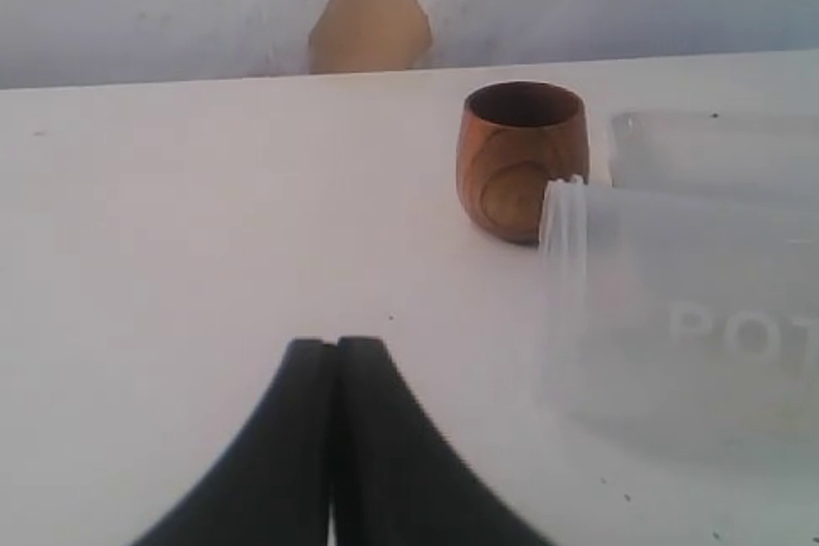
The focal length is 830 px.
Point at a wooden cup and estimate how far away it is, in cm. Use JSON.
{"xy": [545, 114], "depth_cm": 42.5}
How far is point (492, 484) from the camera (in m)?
0.282
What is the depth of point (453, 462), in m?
0.083
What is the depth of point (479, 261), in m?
0.399
